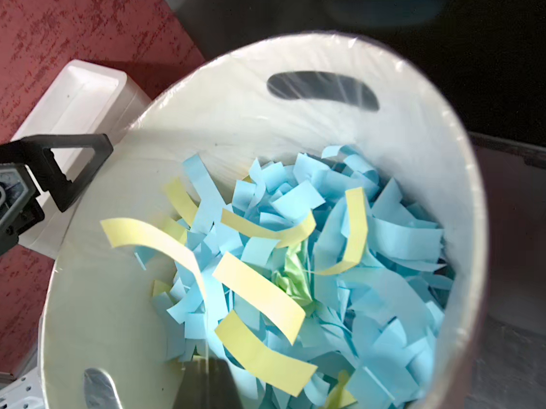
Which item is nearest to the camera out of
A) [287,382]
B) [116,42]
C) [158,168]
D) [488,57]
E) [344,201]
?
[287,382]

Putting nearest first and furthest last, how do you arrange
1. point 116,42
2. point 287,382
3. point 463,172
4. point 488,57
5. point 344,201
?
1. point 463,172
2. point 287,382
3. point 488,57
4. point 344,201
5. point 116,42

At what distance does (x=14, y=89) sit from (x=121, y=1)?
0.247m

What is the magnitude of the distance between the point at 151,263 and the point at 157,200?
59mm

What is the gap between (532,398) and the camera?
338 mm

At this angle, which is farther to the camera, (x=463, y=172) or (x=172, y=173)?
(x=172, y=173)

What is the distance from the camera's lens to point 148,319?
0.284m

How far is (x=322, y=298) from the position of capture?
8.34 inches

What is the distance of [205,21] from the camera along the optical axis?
313mm

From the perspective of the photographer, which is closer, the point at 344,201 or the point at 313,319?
the point at 313,319

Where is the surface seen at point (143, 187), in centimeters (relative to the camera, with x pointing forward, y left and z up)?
(28.8, 12.3, 1.5)

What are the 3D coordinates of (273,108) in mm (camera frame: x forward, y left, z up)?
(280, 3, 76)

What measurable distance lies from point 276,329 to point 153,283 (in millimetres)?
144

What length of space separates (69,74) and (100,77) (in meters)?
0.109

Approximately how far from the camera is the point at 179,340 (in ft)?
0.927

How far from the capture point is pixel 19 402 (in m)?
0.329

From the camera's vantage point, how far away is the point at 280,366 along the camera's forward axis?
192mm

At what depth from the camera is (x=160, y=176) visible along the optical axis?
297 mm

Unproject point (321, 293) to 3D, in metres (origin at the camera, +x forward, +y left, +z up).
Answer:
(0.212, -0.027, -0.050)

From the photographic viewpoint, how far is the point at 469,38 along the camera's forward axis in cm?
19.7

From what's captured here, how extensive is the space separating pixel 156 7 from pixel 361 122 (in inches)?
22.17

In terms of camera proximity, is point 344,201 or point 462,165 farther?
point 344,201

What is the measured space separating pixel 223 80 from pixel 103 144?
0.107m
